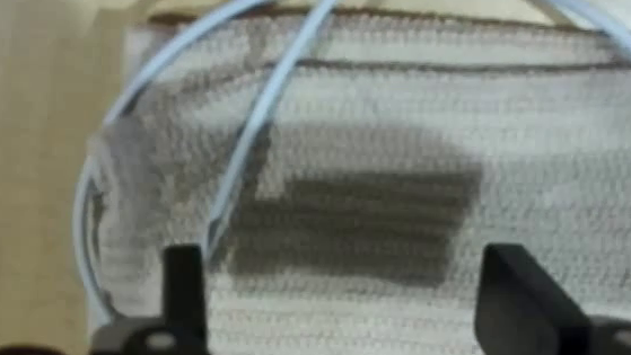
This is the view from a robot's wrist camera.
how far away is the surface at (351, 333) from the surface at (185, 291)
Measure in inches. Roughly is fine. Use a full sentence.

A string stretched from the surface at (185, 291) to the surface at (351, 333) would measure 3 inches.

how far away is the surface at (417, 27) from the surface at (26, 236)
Measure in inches. Roughly is fine. Use a full sentence.

A string stretched from the surface at (26, 236) to the surface at (417, 27) would measure 4 inches.

how far away is the surface at (334, 300) from the surface at (113, 291)
Measure in inches. Roughly is fine. Use a full sentence.

A string stretched from the surface at (113, 291) to the surface at (334, 300) would measure 2 inches.

